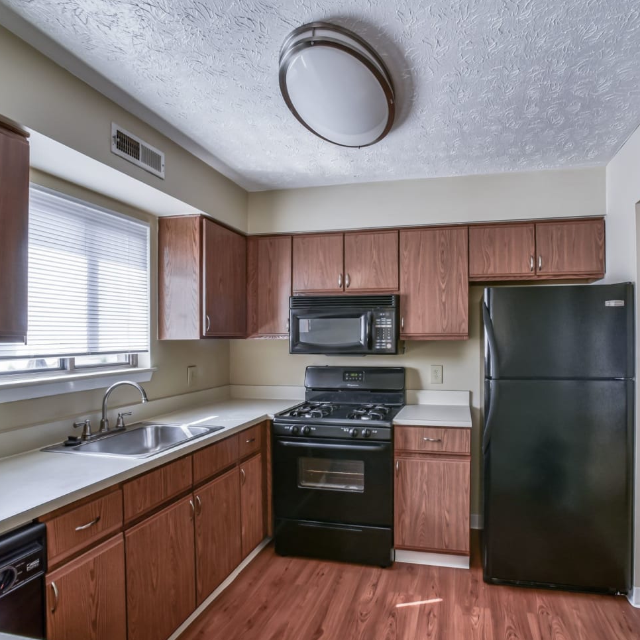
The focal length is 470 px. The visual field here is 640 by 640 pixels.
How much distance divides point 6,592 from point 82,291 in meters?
1.45

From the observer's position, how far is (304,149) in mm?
2571

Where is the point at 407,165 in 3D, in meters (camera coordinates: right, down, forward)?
(0.53, -0.93, 2.84)

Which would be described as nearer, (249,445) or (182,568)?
(182,568)

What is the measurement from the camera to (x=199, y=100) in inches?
79.2

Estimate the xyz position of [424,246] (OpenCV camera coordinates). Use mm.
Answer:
(686, -481, 3092)

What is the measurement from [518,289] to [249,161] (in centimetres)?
170

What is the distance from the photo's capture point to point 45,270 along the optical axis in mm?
2160

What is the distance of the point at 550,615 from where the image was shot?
7.64 ft

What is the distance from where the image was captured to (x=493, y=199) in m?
2.97

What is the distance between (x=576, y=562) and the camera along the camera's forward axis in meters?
2.50

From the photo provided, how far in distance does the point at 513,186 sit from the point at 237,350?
2309mm

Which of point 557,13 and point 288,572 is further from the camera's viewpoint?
point 288,572

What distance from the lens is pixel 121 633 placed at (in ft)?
5.59

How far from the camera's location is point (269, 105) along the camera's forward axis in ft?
6.75

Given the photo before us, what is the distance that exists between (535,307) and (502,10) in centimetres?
153

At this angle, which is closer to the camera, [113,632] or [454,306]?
[113,632]

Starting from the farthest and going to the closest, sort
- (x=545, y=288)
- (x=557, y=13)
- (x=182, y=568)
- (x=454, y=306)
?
(x=454, y=306) → (x=545, y=288) → (x=182, y=568) → (x=557, y=13)

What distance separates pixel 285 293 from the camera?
3350 millimetres

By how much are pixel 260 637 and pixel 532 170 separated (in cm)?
294

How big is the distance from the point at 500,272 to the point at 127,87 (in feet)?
7.51

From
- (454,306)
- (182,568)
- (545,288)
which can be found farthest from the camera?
(454,306)

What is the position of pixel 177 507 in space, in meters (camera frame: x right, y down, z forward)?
(-0.62, 0.81, 2.06)
